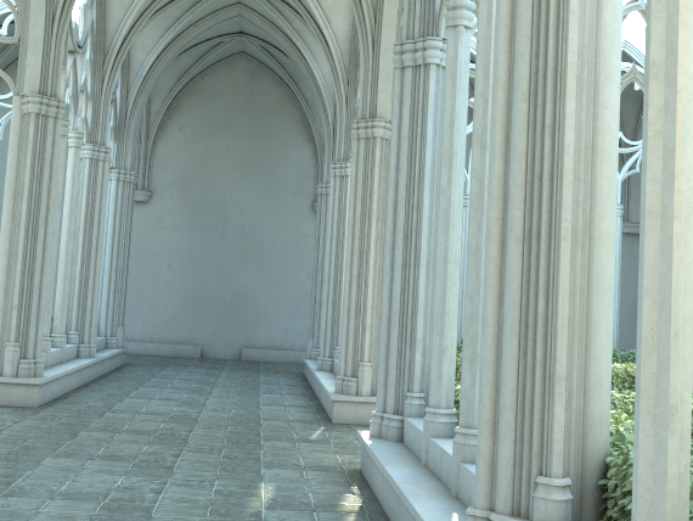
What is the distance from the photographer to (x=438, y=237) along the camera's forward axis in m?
8.51

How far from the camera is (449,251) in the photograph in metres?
8.44

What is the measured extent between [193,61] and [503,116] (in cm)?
2148

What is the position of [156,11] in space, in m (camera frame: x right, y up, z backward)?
(-3.56, 4.65, -19.87)

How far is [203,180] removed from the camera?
27202mm

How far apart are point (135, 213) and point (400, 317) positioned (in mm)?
18087

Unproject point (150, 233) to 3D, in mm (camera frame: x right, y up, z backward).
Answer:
(-4929, 692, -27046)

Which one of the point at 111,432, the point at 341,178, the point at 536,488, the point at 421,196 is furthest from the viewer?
the point at 341,178

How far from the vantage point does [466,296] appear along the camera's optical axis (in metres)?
7.22

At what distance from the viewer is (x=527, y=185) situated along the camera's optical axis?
5423 millimetres

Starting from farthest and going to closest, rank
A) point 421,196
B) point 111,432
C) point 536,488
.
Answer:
point 111,432, point 421,196, point 536,488

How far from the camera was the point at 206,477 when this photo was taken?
945cm

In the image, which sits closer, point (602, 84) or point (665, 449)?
point (665, 449)

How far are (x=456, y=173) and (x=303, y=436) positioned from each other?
5216 millimetres

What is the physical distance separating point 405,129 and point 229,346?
697 inches

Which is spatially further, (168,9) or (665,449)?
(168,9)

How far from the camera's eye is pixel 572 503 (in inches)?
207

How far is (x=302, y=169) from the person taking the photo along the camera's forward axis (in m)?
27.4

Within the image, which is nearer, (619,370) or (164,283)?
(619,370)

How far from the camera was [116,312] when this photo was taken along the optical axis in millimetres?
22320

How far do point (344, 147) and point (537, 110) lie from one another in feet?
45.9

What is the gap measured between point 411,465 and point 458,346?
13.9 metres

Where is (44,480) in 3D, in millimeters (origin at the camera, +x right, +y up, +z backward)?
(-2445, -1769, -8852)
